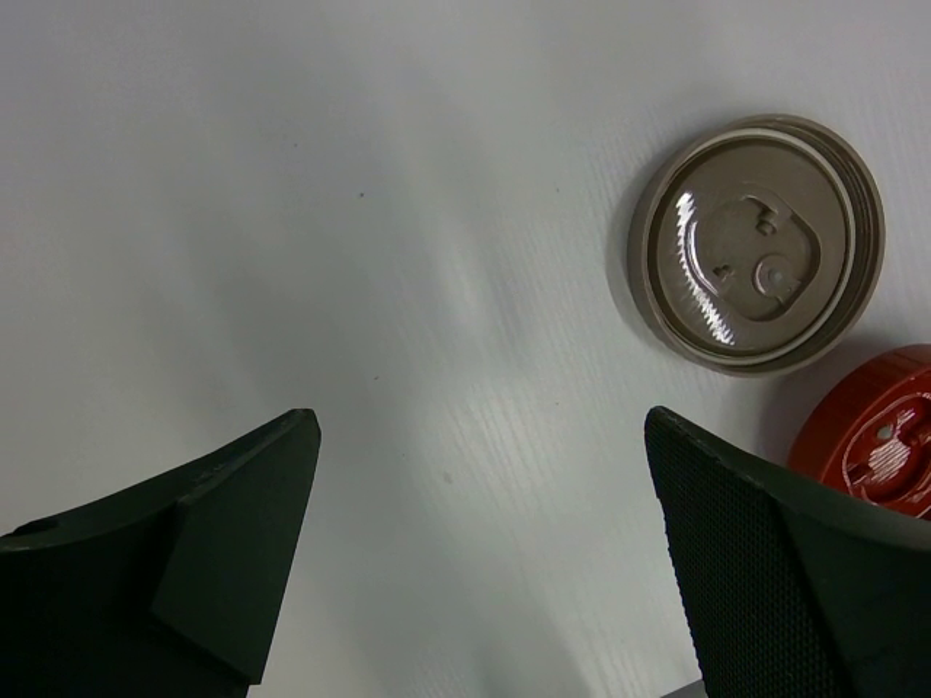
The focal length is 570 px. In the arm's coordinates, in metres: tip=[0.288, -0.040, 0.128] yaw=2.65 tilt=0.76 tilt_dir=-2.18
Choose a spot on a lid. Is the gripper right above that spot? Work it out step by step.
Lid: pixel (754, 255)
Going straight down, the gripper lands at: (453, 363)
Error right in the image ~ 0.141 m
Error up in the image ~ 0.048 m
Image right, in the arm's axes = (cos(yaw), sin(yaw)) = (cos(2.65), sin(2.65)) = (-0.882, 0.472)
Image up, in the arm's axes = (-sin(yaw), cos(yaw)) = (-0.472, -0.882)
Move = error right * image right + error up * image up = 0.141 * (-0.882, 0.472) + 0.048 * (-0.472, -0.882) = (-0.147, 0.024) m
Goal = tip + move = (0.288, -0.040) + (-0.147, 0.024) = (0.141, -0.016) m
Length of the move = sqrt((-0.147)**2 + 0.024**2) = 0.149 m
Lined up (within 0.02 m)? 0.149 >= 0.02, so no
